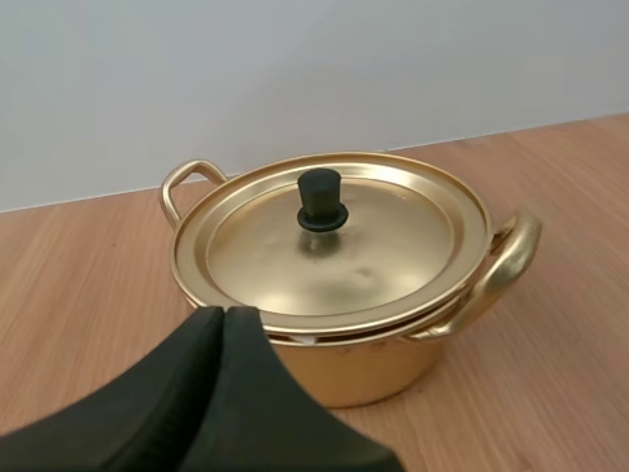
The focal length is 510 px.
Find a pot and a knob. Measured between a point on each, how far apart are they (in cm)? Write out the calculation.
Pot: pixel (363, 365), depth ~ 21.9 cm
Knob: pixel (322, 200), depth ~ 24.7 cm
Offset across the image ~ 7.3 cm
Depth offset = 24.7 - 21.9 = 2.8 cm
Distance = sqrt(offset across the image**2 + depth offset**2) = sqrt(7.3**2 + 2.8**2) = 7.8 cm
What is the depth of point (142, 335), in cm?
32.6
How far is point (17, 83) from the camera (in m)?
0.441
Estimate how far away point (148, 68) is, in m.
0.444
